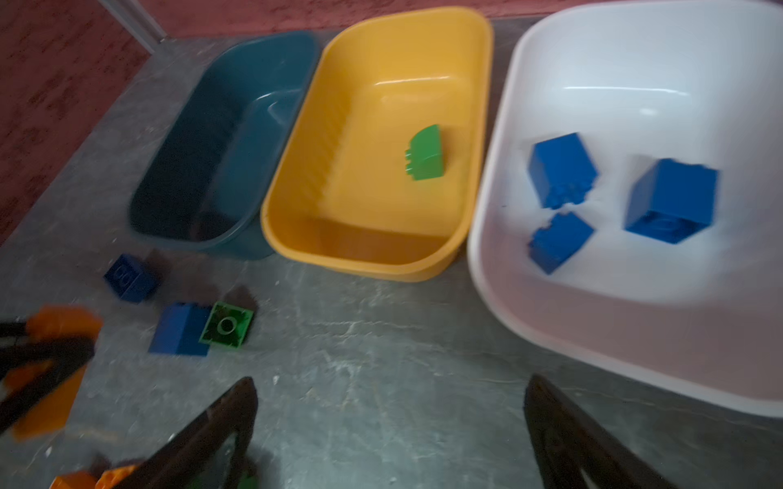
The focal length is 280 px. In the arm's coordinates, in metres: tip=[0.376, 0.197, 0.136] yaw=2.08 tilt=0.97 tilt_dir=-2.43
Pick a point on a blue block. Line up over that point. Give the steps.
Blue block: pixel (673, 196)
Going straight down, the gripper lands at: (431, 390)
Error right in the image ~ 0.165 m
Error up in the image ~ 0.101 m
Image right, in the arm's axes = (cos(yaw), sin(yaw)) = (cos(2.08), sin(2.08)) = (-0.487, 0.873)
Image up, in the arm's axes = (-sin(yaw), cos(yaw)) = (-0.873, -0.487)
Move = error right * image right + error up * image up = 0.165 * (-0.487, 0.873) + 0.101 * (-0.873, -0.487) = (-0.169, 0.095) m
New position = tip + move = (0.376, 0.197) + (-0.169, 0.095) = (0.207, 0.292) m
Distance to move = sqrt((-0.169)**2 + 0.095**2) = 0.194 m
Lined up before the move (within 0.02 m)? 0.194 >= 0.02, so no
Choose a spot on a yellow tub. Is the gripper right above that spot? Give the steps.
Yellow tub: pixel (349, 216)
Going straight down, the gripper lands at: (431, 390)
Error right in the image ~ -0.068 m
Error up in the image ~ 0.142 m
Image right, in the arm's axes = (cos(yaw), sin(yaw)) = (cos(2.08), sin(2.08)) = (-0.487, 0.873)
Image up, in the arm's axes = (-sin(yaw), cos(yaw)) = (-0.873, -0.487)
Move = error right * image right + error up * image up = -0.068 * (-0.487, 0.873) + 0.142 * (-0.873, -0.487) = (-0.091, -0.129) m
New position = tip + move = (0.376, 0.197) + (-0.091, -0.129) = (0.285, 0.068) m
Distance to move = sqrt((-0.091)**2 + (-0.129)**2) = 0.158 m
Lined up (within 0.02 m)? 0.158 >= 0.02, so no
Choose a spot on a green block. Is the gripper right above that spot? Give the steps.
Green block: pixel (425, 151)
Going straight down, the gripper lands at: (431, 390)
Error right in the image ~ 0.013 m (measured parallel to the ground, though from here the point appears left of the landing spot)
Error up in the image ~ 0.174 m
Image right, in the arm's axes = (cos(yaw), sin(yaw)) = (cos(2.08), sin(2.08)) = (-0.487, 0.873)
Image up, in the arm's axes = (-sin(yaw), cos(yaw)) = (-0.873, -0.487)
Move = error right * image right + error up * image up = 0.013 * (-0.487, 0.873) + 0.174 * (-0.873, -0.487) = (-0.158, -0.073) m
New position = tip + move = (0.376, 0.197) + (-0.158, -0.073) = (0.218, 0.124) m
Distance to move = sqrt((-0.158)**2 + (-0.073)**2) = 0.174 m
Lined up (within 0.02 m)? 0.174 >= 0.02, so no
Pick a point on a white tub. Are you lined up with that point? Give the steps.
White tub: pixel (656, 77)
Going straight down, the gripper lands at: (431, 390)
Error right in the image ~ 0.204 m
Error up in the image ~ 0.212 m
Image right, in the arm's axes = (cos(yaw), sin(yaw)) = (cos(2.08), sin(2.08)) = (-0.487, 0.873)
Image up, in the arm's axes = (-sin(yaw), cos(yaw)) = (-0.873, -0.487)
Move = error right * image right + error up * image up = 0.204 * (-0.487, 0.873) + 0.212 * (-0.873, -0.487) = (-0.284, 0.075) m
New position = tip + move = (0.376, 0.197) + (-0.284, 0.075) = (0.092, 0.272) m
Distance to move = sqrt((-0.284)**2 + 0.075**2) = 0.294 m
Lined up (within 0.02 m)? 0.294 >= 0.02, so no
